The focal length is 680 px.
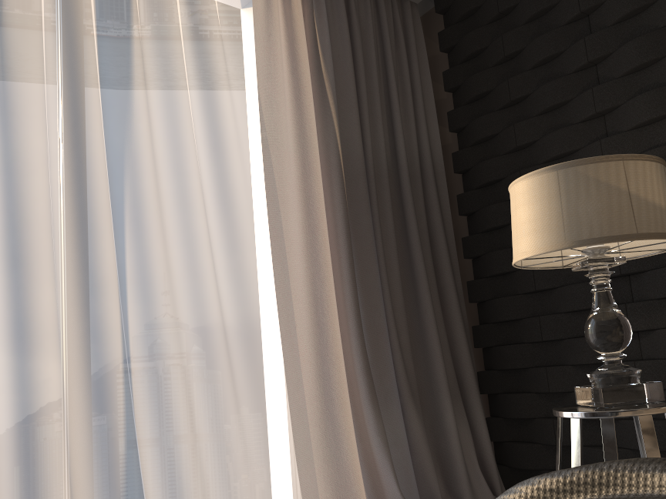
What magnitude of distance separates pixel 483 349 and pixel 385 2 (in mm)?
1692

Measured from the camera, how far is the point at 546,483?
0.74 meters

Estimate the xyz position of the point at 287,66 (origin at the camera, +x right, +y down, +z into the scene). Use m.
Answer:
(-0.18, -0.74, 2.74)

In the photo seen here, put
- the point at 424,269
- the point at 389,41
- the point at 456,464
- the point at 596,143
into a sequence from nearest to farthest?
the point at 596,143, the point at 456,464, the point at 424,269, the point at 389,41

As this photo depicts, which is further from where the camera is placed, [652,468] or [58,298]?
[58,298]

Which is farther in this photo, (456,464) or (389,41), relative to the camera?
(389,41)

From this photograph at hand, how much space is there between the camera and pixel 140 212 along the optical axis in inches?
87.6

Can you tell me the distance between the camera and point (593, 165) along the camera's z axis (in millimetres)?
1674

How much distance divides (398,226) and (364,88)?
0.62 m

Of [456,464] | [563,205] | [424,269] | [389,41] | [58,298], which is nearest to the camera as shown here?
[563,205]

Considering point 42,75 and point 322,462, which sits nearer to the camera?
point 42,75

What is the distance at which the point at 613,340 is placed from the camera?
1746mm

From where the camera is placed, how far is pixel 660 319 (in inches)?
86.3

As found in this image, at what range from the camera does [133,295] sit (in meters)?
2.21

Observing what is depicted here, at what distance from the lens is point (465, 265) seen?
123 inches

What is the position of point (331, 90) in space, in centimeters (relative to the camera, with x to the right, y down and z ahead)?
(-1, -65, 277)

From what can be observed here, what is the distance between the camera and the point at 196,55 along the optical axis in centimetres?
252

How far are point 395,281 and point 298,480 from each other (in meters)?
0.87

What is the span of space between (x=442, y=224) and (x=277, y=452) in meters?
1.25

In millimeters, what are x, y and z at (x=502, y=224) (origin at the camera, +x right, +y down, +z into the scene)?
(716, -105, 2810)

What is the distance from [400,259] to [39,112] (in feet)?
5.01

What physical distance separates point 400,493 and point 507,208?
48.0 inches

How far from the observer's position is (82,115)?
7.04 ft
